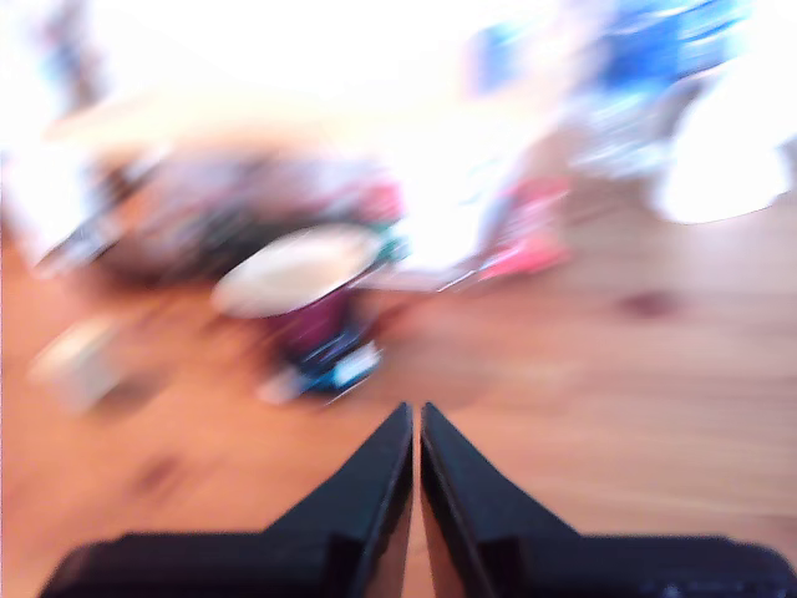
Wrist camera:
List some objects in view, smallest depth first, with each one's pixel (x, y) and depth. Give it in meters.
- blue and white object: [504, 37]; 0.436 m
- red plastic package: [529, 238]; 0.492 m

